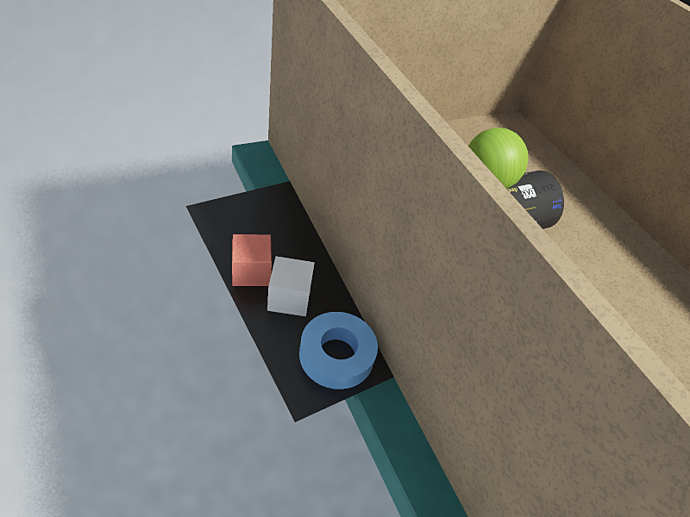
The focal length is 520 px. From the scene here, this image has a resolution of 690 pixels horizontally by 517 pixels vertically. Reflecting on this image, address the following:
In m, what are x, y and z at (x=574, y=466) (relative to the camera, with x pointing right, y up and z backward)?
(0.117, -0.106, -0.264)

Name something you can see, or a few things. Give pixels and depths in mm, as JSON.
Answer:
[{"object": "cube", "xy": [290, 286], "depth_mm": 453}]

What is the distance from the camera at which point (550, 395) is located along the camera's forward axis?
0.269 meters

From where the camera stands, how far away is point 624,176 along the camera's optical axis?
2.102ft

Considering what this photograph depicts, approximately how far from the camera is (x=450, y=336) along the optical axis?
0.348 m

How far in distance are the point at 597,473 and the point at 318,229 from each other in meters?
0.358

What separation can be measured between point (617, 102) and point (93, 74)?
5.695 feet

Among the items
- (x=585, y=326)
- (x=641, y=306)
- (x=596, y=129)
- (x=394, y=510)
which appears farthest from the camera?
(x=394, y=510)

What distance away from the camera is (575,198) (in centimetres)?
65.4

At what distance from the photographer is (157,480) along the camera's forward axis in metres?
0.948

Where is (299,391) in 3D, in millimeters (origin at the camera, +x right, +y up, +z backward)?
(-37, -110, -426)

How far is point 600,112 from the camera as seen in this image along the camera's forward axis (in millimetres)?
652

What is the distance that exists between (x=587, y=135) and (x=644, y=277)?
0.210 meters

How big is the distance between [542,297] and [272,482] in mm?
853

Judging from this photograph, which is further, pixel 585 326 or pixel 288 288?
pixel 288 288

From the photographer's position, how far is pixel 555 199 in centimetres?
55.3

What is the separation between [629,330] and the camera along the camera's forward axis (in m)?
0.229
